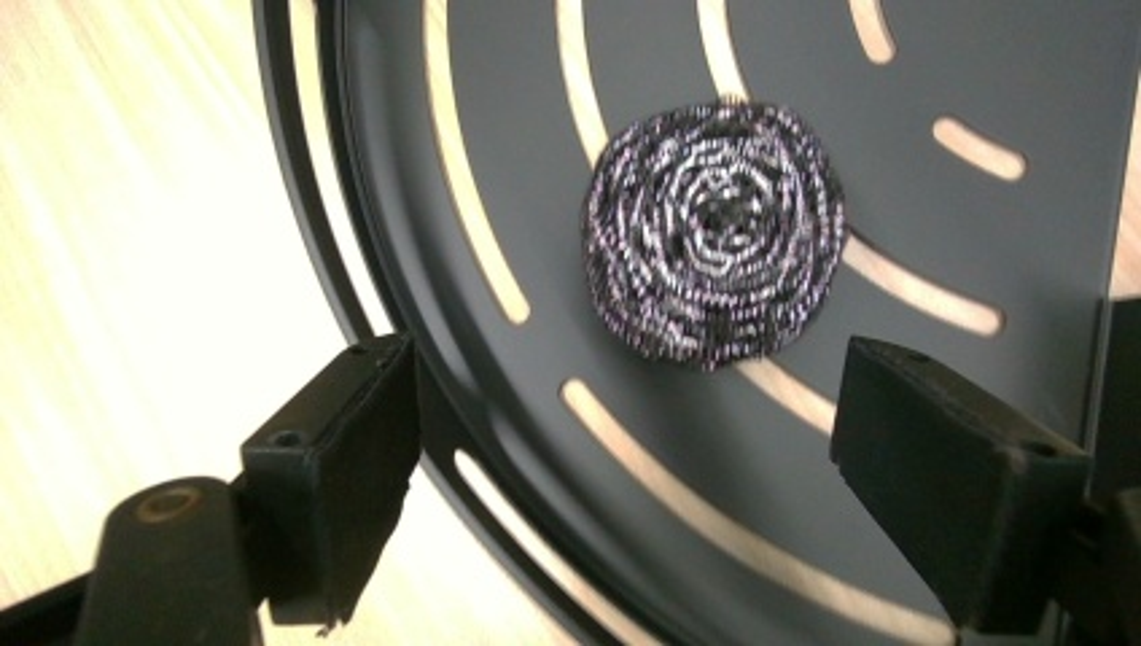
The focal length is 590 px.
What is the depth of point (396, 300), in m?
0.168
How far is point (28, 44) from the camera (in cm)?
19.2
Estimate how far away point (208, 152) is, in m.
0.182
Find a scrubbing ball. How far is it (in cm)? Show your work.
Pixel: (719, 227)
Edge pixels: (585, 265), (842, 204)
Size in pixels = √((842 − 585)² + (265 − 204)²) = 264 px
Real size ≈ 5.6 cm
Depth = focal length × real size / size in pixels = 590 × 5.6 / 264 = 12.5 cm
